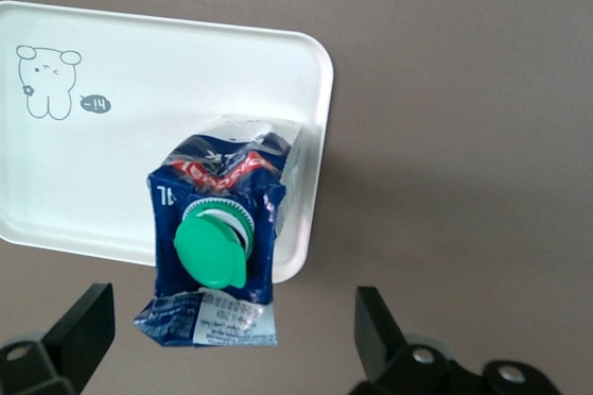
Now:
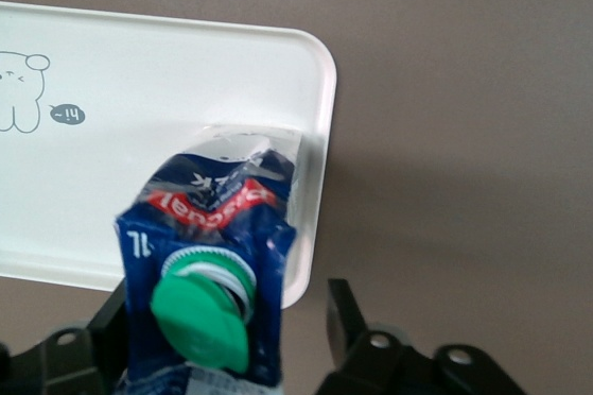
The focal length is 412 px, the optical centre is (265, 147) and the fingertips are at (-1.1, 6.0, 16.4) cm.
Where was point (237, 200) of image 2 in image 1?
[241, 167]
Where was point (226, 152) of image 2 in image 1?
[234, 134]
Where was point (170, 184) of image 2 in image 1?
[188, 156]
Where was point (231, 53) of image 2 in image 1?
[241, 52]
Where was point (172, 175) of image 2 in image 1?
[189, 150]
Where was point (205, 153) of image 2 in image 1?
[216, 135]
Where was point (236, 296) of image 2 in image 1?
[239, 234]
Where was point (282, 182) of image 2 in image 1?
[279, 156]
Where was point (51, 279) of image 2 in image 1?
[78, 251]
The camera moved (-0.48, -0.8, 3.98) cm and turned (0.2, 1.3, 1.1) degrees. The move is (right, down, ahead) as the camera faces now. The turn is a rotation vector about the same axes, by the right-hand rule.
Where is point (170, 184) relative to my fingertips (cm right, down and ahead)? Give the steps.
Match in image 1: (188, 156)
Lens distortion: small
Corrected for the turn = (188, 156) rotated by (-0.2, -1.3, -1.1) degrees = (178, 159)
Shift in y = 159 - 184 = -25 px
Pixels from centre = 159 - 147 = 12 px
Depth = (focal length × move down - pixels from centre × move ahead) / shift = (412 × (-0.8) - 12 × 3.98) / (-25) = (-329.6 - 47.76) / (-25) = -377.36 / (-25) = 15.1 cm
Right of the camera = (x - centre x) × depth / focal length = (170 - 265) × 15.1 / 412 = -3.5 cm
Down from the camera = (y - centre y) × depth / focal length = (184 - 147) × 15.1 / 412 = 1.4 cm
Offset = (right, down, depth) - fingertips = (-3.5, 1.4, 15.1) - (-1.1, 6.0, 16.4) = (-2.4, -4.6, -1.3) cm
Is that point where the fingertips would close? no
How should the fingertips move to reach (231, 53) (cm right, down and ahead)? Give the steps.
Match in image 1: (241, 52)
Lens distortion: small
Corrected for the turn = (241, 52) rotated by (-0.2, -1.3, -1.1) degrees = (230, 54)
Shift in x = 230 - 231 = -1 px, too small to triangulate
Estimated depth ≈ 30.4 cm
Right of the camera = (x - centre x) × depth / focal length = (231 - 265) × 30.4 / 412 = -2.5 cm
Down from the camera = (y - centre y) × depth / focal length = (53 - 147) × 30.4 / 412 = -6.9 cm
Offset = (right, down, depth) - fingertips = (-2.5, -6.9, 30.4) - (-1.1, 6.0, 16.4) = (-1.4, -12.9, 14.0) cm
Is that point where the fingertips would close? no
